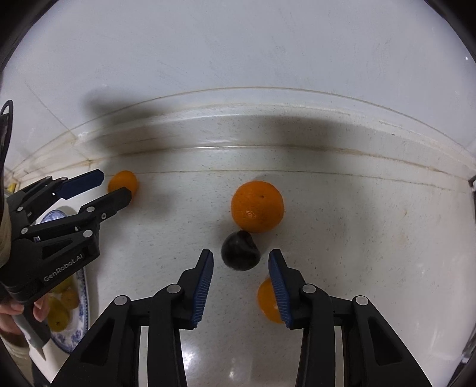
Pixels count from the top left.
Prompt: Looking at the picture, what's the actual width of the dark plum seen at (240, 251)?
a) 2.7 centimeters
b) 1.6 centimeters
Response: a

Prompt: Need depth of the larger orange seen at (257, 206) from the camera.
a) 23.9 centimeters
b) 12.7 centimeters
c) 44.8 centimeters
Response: b

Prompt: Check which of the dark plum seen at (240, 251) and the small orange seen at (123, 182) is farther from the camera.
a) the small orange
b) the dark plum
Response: a

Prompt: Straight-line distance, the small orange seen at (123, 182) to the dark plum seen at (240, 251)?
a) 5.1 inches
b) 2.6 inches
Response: a

